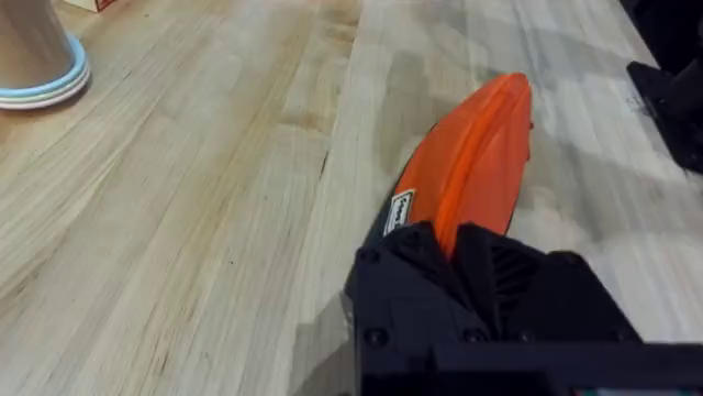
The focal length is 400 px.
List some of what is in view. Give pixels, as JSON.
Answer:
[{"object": "bag", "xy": [475, 165]}]

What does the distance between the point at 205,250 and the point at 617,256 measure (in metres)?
0.327

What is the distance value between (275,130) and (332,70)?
10.6 centimetres

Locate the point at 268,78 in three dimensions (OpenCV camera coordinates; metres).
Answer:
(-0.072, -0.111, 0.362)

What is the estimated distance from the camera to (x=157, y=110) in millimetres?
308

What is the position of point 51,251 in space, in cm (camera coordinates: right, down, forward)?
(-16.9, 2.8, 22.7)

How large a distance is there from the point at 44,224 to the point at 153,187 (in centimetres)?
6.3

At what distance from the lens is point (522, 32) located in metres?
0.548

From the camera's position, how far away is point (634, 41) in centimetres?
62.8

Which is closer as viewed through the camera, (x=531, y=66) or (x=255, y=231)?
(x=255, y=231)

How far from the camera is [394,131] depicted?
1.183 feet

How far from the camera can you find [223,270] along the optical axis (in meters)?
0.245

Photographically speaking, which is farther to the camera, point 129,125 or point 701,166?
point 701,166

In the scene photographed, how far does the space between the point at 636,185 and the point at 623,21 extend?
421 millimetres

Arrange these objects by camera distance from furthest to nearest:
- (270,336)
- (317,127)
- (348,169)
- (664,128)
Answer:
(664,128)
(317,127)
(348,169)
(270,336)

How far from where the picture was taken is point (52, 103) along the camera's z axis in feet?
0.943

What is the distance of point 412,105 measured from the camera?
390 mm

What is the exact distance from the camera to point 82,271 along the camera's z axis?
0.739 ft
